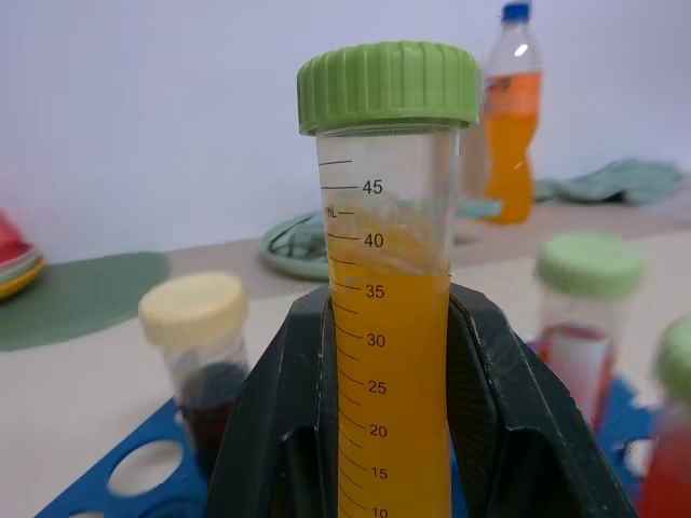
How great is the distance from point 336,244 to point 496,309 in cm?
3.2

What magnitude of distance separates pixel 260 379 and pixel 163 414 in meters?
0.16

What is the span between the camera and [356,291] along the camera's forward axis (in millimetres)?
82

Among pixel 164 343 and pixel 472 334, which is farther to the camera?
pixel 164 343

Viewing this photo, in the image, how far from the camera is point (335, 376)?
77 mm

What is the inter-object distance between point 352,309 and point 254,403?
0.03 m

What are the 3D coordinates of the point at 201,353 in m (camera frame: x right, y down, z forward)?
(-0.050, 0.032, 0.148)

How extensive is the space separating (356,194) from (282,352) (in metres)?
0.03

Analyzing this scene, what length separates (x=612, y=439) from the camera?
167 millimetres

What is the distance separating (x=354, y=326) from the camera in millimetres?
84

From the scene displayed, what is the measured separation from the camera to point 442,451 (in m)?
0.09

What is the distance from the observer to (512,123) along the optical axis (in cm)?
49.1

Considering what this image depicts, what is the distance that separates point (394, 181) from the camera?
7.5 centimetres

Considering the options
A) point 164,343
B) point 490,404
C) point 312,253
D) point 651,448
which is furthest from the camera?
point 312,253

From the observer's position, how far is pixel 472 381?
68mm

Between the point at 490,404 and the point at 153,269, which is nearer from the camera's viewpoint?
the point at 490,404

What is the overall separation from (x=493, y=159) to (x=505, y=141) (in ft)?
0.08

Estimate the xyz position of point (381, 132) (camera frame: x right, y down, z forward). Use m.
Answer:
(0.006, -0.022, 0.073)

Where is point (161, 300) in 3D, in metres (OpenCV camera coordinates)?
(-0.062, 0.013, 0.144)

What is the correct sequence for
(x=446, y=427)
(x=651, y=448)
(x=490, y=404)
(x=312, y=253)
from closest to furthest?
(x=490, y=404)
(x=446, y=427)
(x=651, y=448)
(x=312, y=253)

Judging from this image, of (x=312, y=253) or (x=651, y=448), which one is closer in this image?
(x=651, y=448)

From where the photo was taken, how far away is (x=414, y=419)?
85mm

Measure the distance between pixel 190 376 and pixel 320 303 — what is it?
8.6cm
